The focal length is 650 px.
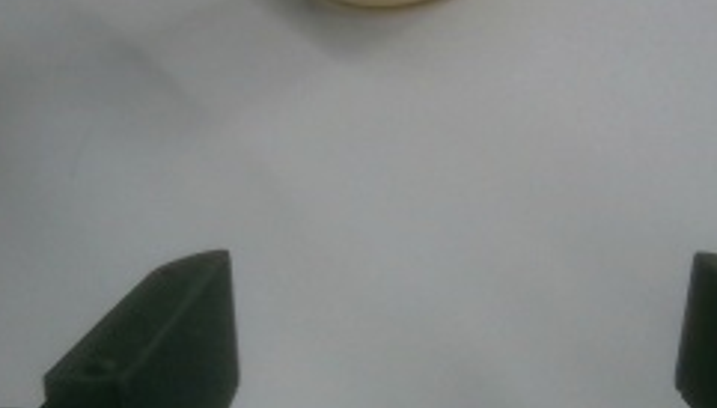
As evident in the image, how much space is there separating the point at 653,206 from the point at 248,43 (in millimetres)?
210

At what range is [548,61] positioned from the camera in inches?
11.33

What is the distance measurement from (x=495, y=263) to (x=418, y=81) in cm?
10.8

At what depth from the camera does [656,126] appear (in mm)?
248

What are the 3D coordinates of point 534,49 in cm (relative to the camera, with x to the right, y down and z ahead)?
(8.1, -7.1, 29.6)

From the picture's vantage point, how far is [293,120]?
286 millimetres

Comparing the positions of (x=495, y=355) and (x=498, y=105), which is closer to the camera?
(x=495, y=355)

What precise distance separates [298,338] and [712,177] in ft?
0.515

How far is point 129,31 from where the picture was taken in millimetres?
359

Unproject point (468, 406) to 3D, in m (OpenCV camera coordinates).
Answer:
(0.032, 0.059, 0.182)

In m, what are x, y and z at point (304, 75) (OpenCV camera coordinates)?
(-0.024, -0.059, 0.308)

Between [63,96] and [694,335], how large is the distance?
310 millimetres

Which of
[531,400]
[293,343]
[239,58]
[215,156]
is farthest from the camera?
[239,58]

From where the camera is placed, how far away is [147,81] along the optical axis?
1.060ft

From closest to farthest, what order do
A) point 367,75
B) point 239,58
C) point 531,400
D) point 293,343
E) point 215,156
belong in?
point 531,400 → point 293,343 → point 215,156 → point 367,75 → point 239,58

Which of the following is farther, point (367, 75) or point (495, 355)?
point (367, 75)

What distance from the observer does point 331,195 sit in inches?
9.87

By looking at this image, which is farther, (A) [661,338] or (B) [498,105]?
(B) [498,105]

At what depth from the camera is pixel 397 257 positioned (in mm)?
224

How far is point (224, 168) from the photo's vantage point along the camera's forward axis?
0.891ft

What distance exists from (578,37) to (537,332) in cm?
16.1

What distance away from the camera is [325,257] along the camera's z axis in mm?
229

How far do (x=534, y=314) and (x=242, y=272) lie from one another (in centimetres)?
10.2
